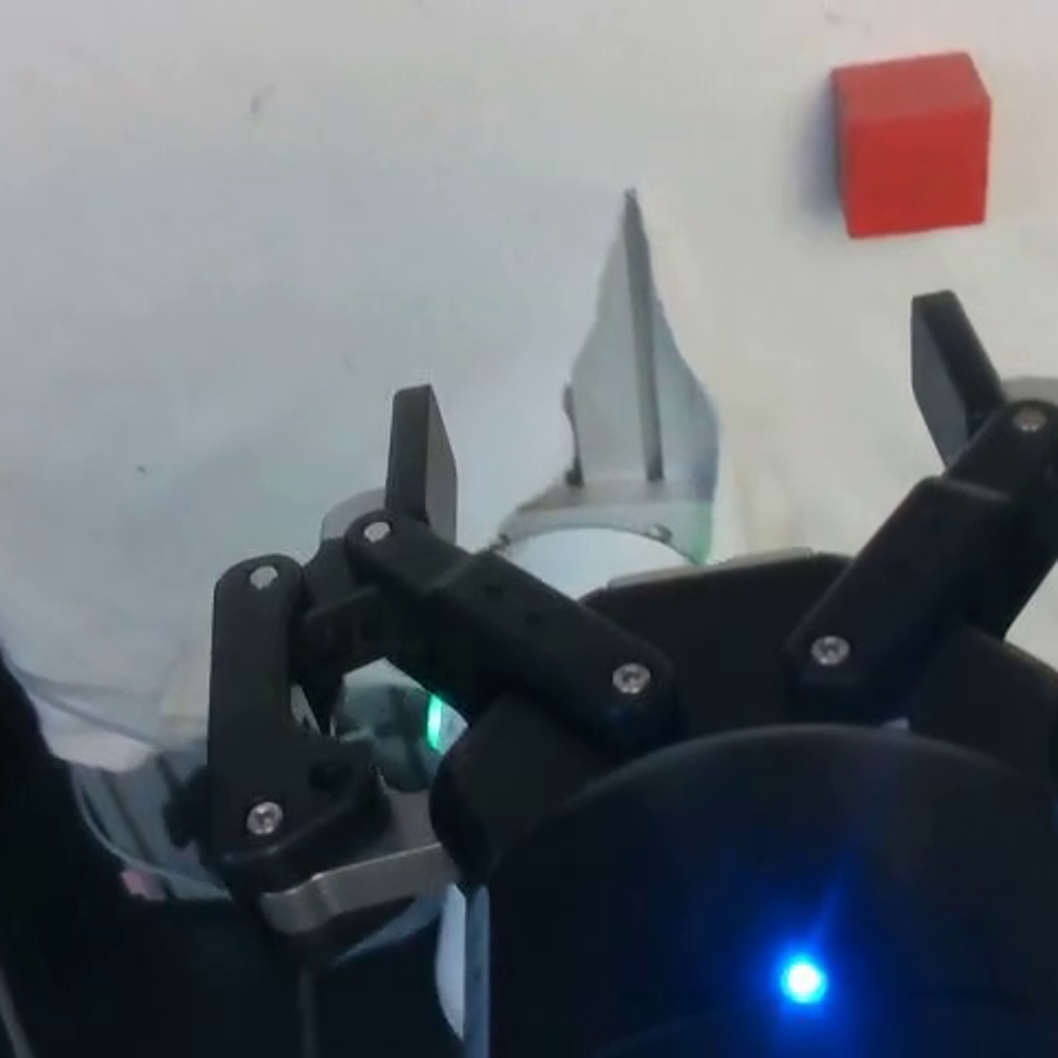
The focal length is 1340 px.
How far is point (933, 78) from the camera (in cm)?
49.5
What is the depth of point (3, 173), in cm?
57.9
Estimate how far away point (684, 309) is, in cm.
58.6
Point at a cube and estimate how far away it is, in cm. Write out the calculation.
Position in the image: (909, 144)
Endpoints: (903, 57), (923, 232)
Apparent size = √((923 - 903)² + (232 - 57)²) = 176 px
Physical size ≈ 6.7 cm
Distance = focal length · physical size / apparent size = 1340 · 6.7 / 176 = 51.0 cm
